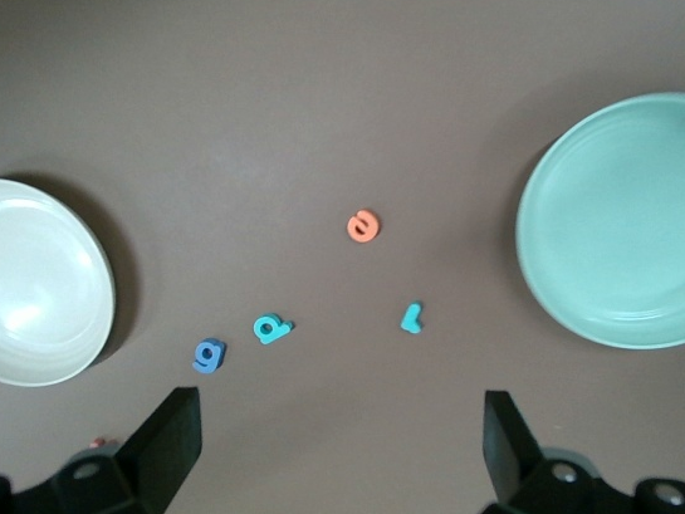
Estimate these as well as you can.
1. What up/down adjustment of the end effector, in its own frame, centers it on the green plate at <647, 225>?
up: 3.2 cm
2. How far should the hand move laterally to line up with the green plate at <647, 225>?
right: 23.0 cm
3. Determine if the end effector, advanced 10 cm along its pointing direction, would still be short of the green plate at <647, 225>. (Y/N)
Y
